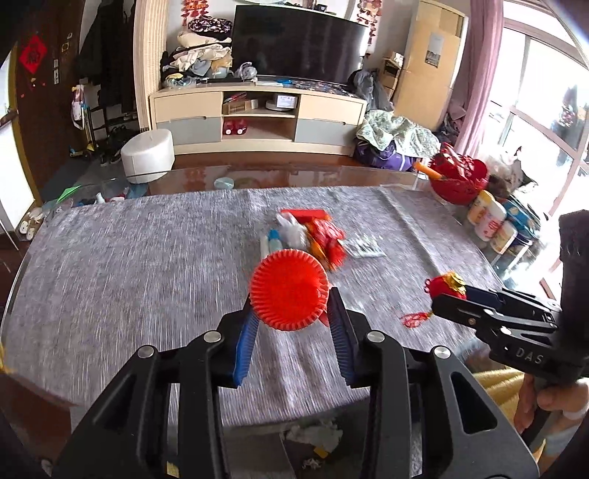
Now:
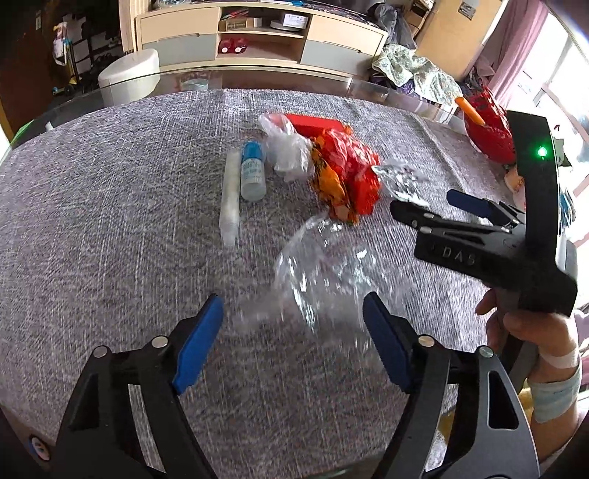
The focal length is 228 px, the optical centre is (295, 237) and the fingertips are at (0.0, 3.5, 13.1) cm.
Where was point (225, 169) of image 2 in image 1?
[260, 246]
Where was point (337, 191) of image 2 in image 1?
[321, 254]
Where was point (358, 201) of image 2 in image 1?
[332, 258]
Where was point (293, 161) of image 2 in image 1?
[297, 240]
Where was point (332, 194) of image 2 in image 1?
[318, 256]
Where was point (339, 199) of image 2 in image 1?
[322, 258]
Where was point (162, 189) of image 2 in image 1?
[224, 257]
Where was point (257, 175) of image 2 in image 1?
[279, 248]
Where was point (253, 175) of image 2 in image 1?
[277, 249]
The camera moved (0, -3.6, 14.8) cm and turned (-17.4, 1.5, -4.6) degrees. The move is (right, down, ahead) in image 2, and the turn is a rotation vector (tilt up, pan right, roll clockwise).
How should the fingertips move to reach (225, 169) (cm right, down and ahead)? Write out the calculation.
Match in image 1: (260, 246)
Lens distortion: too large to triangulate
Depth by eye ~ 17.1 cm
Right of the camera ~ -5.7 cm
Down from the camera ~ -5.5 cm
Offset = (right, down, depth) - fingertips = (-5.7, -5.5, 17.1) - (0.0, 3.5, 13.1) = (-5.7, -9.0, 4.0) cm
Would the fingertips close on that exact spot? no
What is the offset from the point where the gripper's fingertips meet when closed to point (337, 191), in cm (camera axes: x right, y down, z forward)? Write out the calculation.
Match in image 1: (321, 254)
Lens distortion: small
Corrected for the turn = (321, 254) rotated by (17.4, -1.5, 4.6) degrees = (317, 186)
Shift in x = 317 - 337 = -20 px
Pixels from centre = 317 - 295 = 22 px
Depth = (focal length * move right - pixels from centre * move ahead) / shift = (228 * 0 - 22 * 14.8) / (-20) = (0 - 325.6) / (-20) = -325.6 / (-20) = 16.3 cm
Right of the camera = (x - centre x) * depth / focal length = (337 - 295) * 16.3 / 228 = 3.0 cm
Down from the camera = (y - centre y) * depth / focal length = (191 - 237) * 16.3 / 228 = -3.3 cm
Offset = (right, down, depth) - fingertips = (3.0, -3.3, 16.3) - (0.0, 3.5, 13.1) = (3.0, -6.8, 3.2) cm
Would the fingertips close on that exact spot? no
